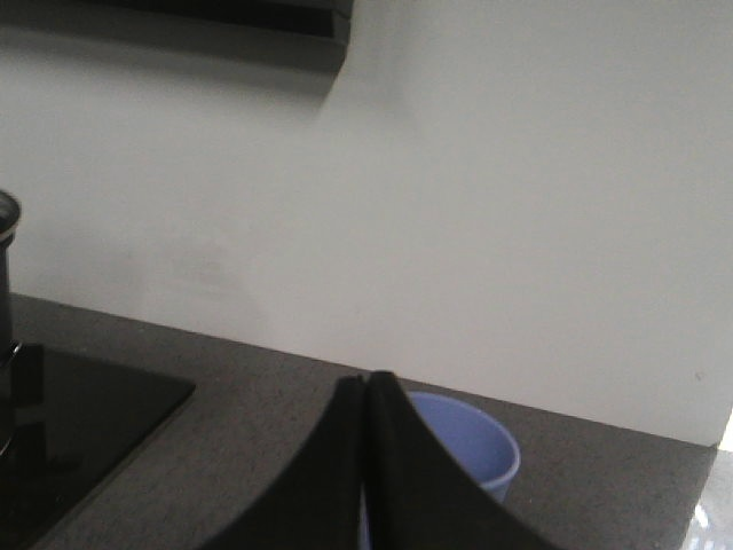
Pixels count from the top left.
Input: depth from camera for the point at [212, 54]
Measure in meters. No need to be exact.
Output: It's 0.52 m away.
Input: What depth would a depth sensor at the camera report for the point at [643, 408], in meters? No need to be exact.
Output: That's 0.52 m.
Input: Which one is farther, camera-wise: the point at [314, 397] or the point at [36, 444]?
Output: Looks like the point at [314, 397].
